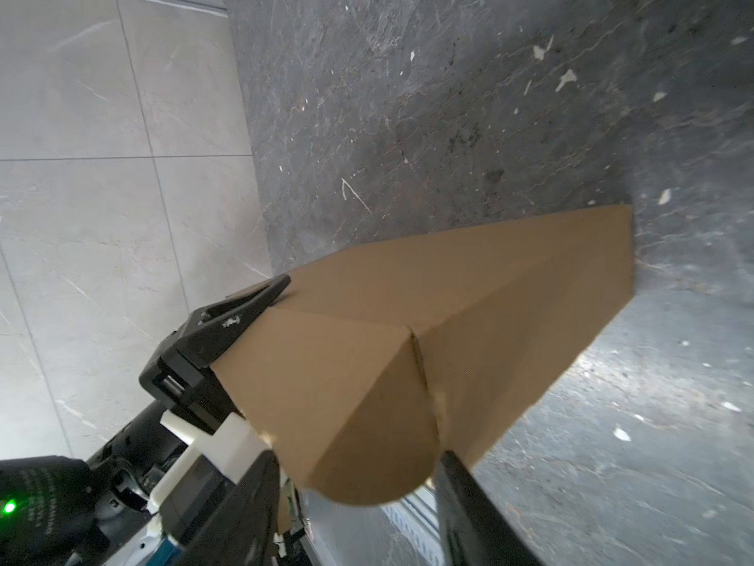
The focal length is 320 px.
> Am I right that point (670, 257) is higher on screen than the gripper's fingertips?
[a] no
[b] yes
[b] yes
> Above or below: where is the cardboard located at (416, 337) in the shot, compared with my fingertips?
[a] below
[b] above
[b] above
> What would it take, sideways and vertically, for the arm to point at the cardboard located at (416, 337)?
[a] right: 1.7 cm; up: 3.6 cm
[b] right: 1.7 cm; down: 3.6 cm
[a] right: 1.7 cm; up: 3.6 cm
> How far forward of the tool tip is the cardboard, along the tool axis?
1.1 cm
